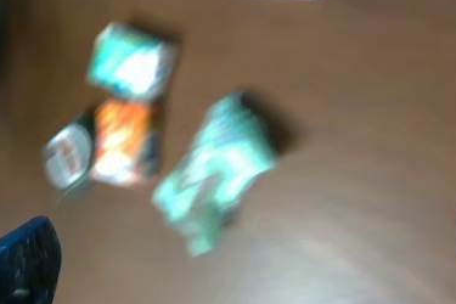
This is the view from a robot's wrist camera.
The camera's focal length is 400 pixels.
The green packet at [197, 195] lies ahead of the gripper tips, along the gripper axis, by 17.7 centimeters.
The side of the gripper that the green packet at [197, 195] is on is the left.
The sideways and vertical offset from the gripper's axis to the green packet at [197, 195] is 4.0 centimeters to the left and 12.9 centimeters down.
